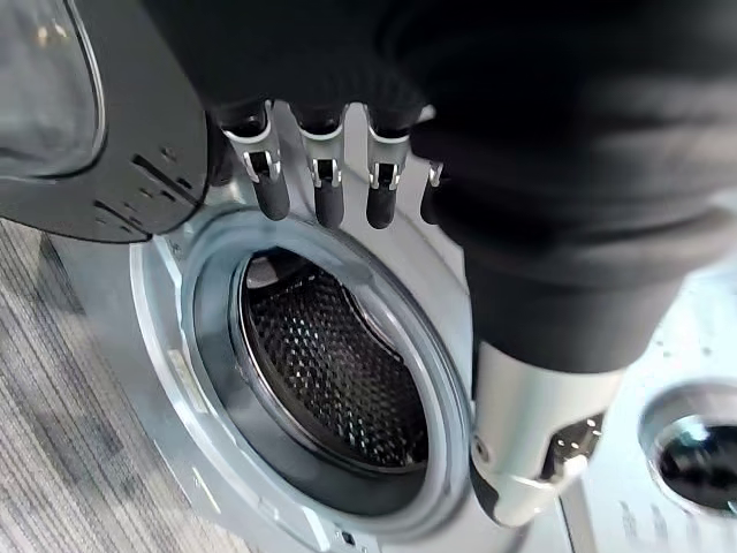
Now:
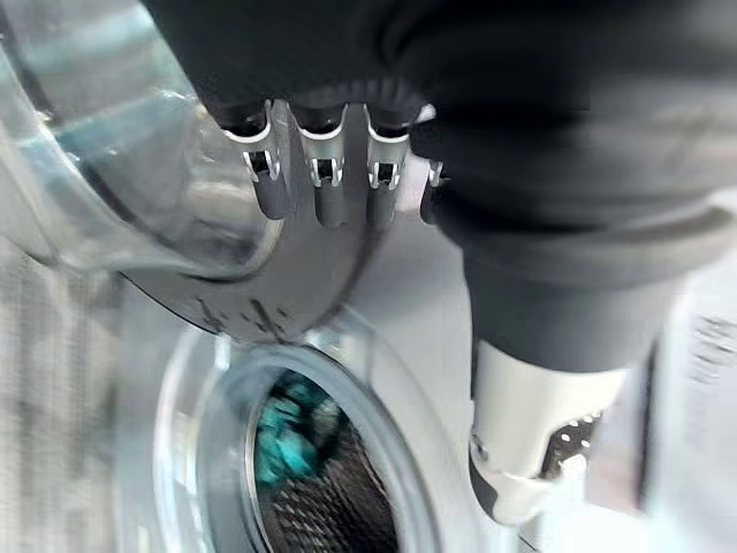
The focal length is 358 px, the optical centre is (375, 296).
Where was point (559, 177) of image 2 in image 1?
on the gripper
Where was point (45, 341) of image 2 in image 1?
[11, 339]
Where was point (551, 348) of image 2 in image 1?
on the gripper
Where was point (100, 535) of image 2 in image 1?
[162, 489]
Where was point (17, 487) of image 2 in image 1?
[59, 477]
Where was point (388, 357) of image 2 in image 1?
hidden
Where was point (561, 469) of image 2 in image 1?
on the gripper
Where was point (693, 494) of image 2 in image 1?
hidden
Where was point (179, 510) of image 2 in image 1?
[212, 434]
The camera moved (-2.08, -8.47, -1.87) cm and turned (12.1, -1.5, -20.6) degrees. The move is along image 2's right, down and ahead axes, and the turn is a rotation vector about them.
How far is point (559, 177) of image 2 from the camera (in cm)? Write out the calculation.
Match in image 1: it moves with the camera, so can't triangulate
Depth by eye ≈ 5.2 cm
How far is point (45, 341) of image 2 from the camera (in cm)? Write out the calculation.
Match in image 1: (11, 339)
Lens distortion: small
Corrected for the turn = (11, 339) rotated by (-12.1, 1.5, 20.6) degrees = (21, 284)
Shift in y = 284 - 341 = -57 px
Pixels from centre = 284 - 296 = -12 px
Depth = (focal length * move down - pixels from centre * move ahead) / shift = (358 * (-8.47) - (-12) * (-1.87)) / (-57) = (-3032.26 - 22.44) / (-57) = -3054.7 / (-57) = 53.6 cm
